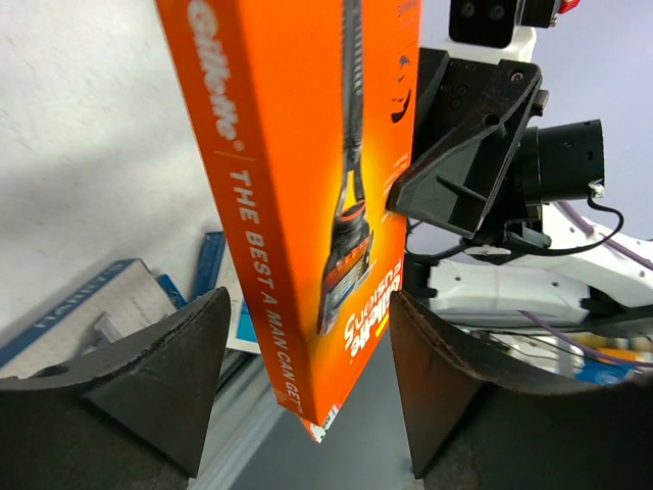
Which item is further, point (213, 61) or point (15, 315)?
point (15, 315)

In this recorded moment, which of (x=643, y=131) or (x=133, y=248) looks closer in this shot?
(x=133, y=248)

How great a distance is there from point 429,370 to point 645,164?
784mm

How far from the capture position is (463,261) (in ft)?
2.008

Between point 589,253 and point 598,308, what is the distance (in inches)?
4.89

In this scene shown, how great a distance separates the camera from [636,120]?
642 millimetres

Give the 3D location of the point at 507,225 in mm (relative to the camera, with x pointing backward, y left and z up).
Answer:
(-343, -158, 21)

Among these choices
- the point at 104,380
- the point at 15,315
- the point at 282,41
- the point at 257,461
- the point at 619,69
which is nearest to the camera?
the point at 104,380

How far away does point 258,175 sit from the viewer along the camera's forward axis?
3.99 inches

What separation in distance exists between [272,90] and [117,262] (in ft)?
0.968

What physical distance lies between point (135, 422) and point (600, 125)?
328 millimetres

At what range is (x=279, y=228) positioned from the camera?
0.364 ft

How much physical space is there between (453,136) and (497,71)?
0.055 meters

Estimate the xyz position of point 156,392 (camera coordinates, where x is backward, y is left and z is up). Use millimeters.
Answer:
(-84, 35, -30)

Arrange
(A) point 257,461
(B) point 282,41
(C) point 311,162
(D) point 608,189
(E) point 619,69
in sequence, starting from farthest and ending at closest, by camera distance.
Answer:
(D) point 608,189, (E) point 619,69, (A) point 257,461, (C) point 311,162, (B) point 282,41

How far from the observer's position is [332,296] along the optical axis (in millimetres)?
151

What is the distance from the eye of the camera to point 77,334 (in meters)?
0.276

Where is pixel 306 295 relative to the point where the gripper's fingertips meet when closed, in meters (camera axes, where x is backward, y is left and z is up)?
(0.017, 0.001, 0.002)

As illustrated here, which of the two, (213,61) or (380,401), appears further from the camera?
(380,401)

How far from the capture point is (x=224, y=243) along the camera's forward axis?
15.56 inches

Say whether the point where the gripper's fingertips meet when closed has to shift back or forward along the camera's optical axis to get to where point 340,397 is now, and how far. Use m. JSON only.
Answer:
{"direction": "forward", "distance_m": 0.044}

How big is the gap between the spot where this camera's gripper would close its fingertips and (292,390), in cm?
5.0

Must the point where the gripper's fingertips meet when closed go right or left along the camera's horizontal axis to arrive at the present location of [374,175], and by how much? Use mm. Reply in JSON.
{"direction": "right", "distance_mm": 24}

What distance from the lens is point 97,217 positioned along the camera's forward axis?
0.329 m

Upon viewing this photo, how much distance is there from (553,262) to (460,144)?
0.256m

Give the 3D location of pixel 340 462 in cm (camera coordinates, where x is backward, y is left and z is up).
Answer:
(-61.4, -2.4, -32.9)

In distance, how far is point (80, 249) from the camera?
0.316 meters
